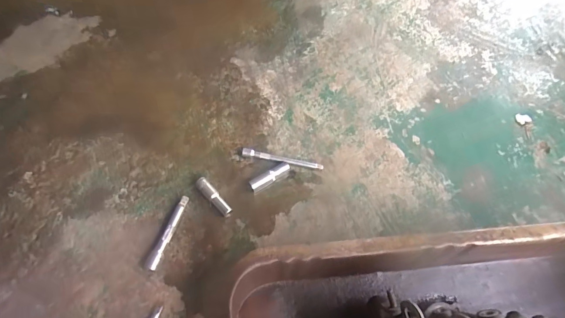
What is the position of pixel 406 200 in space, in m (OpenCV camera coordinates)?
(0.223, 0.075, 0.607)

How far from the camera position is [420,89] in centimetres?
74.1

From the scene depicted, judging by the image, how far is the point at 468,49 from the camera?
0.813 meters

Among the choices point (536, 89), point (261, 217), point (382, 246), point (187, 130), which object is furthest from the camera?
point (536, 89)

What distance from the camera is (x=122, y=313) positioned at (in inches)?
19.12

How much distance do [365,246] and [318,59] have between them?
470mm

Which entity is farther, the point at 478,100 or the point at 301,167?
the point at 478,100

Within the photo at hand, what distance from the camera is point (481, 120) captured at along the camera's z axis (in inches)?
27.60

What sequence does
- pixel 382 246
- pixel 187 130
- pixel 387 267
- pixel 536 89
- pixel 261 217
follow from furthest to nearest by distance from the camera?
1. pixel 536 89
2. pixel 187 130
3. pixel 261 217
4. pixel 387 267
5. pixel 382 246

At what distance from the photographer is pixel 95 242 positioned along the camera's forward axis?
20.68 inches

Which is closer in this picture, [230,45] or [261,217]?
[261,217]

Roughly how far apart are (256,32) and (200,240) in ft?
1.635

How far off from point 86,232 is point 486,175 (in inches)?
28.15

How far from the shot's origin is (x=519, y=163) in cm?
66.0

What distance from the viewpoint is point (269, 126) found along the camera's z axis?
2.195 ft

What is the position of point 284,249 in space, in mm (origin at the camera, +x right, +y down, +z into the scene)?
(2, 119, 444)

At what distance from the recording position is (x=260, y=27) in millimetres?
800

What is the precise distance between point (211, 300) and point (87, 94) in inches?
22.02

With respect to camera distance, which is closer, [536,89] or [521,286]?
[521,286]

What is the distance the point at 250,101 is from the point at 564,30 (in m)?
0.836

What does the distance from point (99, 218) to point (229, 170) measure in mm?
226

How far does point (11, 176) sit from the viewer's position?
1.886ft

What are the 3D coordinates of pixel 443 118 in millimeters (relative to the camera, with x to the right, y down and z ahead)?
(334, -85, 700)
